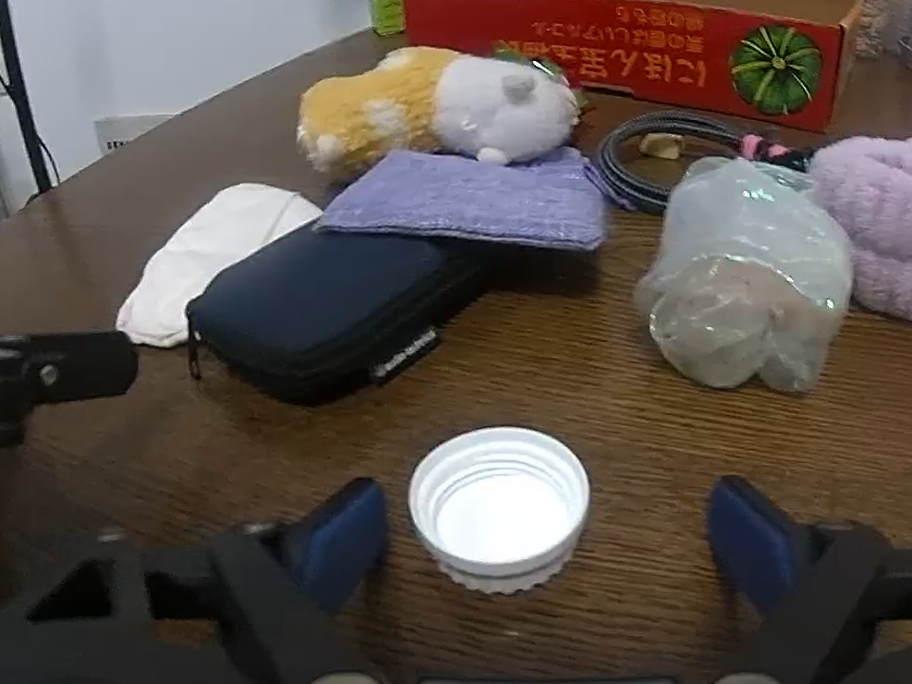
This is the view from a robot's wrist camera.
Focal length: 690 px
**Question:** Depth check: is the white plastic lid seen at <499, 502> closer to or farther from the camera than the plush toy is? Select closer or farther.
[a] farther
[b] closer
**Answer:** [b] closer

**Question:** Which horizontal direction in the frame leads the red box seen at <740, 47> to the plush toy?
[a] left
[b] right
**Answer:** [a] left

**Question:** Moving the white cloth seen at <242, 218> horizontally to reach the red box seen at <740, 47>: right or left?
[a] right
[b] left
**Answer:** [a] right

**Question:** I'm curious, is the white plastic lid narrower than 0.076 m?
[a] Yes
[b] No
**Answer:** [a] Yes

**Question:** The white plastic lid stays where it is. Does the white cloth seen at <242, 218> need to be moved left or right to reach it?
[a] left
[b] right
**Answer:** [b] right

